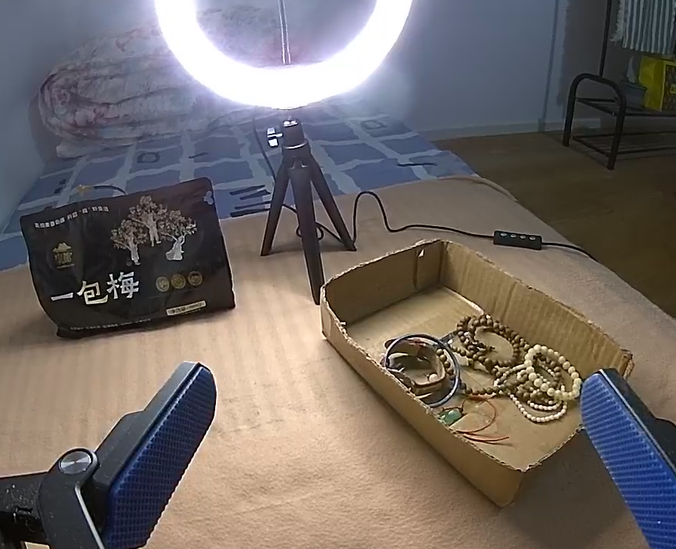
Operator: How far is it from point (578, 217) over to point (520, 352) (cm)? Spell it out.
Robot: one hundred fourteen centimetres
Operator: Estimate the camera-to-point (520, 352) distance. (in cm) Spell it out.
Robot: forty-two centimetres
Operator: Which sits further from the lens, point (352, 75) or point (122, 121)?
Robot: point (122, 121)
